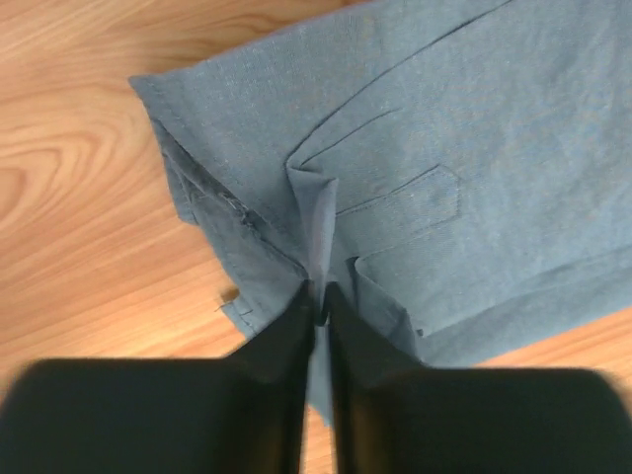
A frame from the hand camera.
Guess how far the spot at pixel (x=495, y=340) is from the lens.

about 23.8 cm

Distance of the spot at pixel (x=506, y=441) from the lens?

about 2.9 cm

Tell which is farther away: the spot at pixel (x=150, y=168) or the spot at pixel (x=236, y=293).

the spot at pixel (x=236, y=293)

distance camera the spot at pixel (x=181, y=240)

about 19.4 cm

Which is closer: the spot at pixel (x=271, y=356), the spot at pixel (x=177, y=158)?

the spot at pixel (x=271, y=356)

